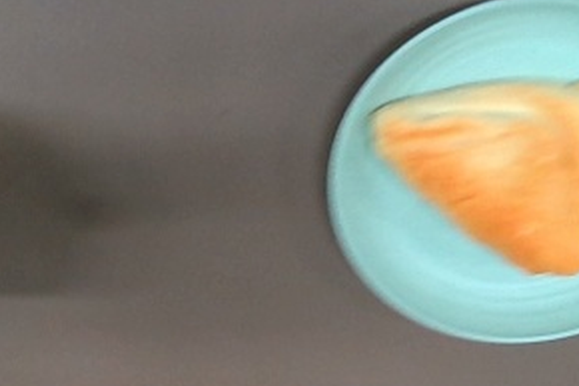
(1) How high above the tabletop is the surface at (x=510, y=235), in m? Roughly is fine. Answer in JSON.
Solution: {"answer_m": 0.04}
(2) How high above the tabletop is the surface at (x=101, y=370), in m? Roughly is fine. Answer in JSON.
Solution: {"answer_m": 0.00}
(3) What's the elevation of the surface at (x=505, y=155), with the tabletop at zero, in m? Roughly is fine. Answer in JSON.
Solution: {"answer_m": 0.04}
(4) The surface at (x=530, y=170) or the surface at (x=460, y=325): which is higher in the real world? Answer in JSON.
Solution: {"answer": "surface at (x=530, y=170)"}
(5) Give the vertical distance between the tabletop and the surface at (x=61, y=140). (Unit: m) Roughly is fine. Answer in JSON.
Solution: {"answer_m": 0.00}
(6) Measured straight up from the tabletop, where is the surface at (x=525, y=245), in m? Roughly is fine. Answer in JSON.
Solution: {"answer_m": 0.03}
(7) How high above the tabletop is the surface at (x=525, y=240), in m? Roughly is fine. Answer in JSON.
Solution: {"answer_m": 0.04}
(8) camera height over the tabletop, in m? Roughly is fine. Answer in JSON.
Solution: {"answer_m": 0.44}
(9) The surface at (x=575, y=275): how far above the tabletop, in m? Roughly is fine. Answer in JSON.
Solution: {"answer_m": 0.02}
